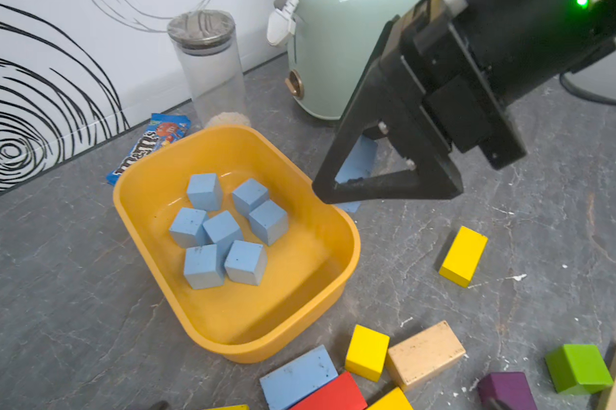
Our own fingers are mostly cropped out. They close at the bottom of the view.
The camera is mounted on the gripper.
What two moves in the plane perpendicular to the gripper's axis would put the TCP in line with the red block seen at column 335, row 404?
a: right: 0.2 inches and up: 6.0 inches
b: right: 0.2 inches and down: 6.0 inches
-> b
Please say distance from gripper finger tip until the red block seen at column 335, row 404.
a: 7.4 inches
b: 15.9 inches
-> a
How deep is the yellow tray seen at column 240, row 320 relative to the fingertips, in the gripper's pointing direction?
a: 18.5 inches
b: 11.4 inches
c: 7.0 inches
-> c
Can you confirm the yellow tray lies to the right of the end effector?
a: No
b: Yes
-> a
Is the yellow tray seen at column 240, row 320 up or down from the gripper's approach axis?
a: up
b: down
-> b
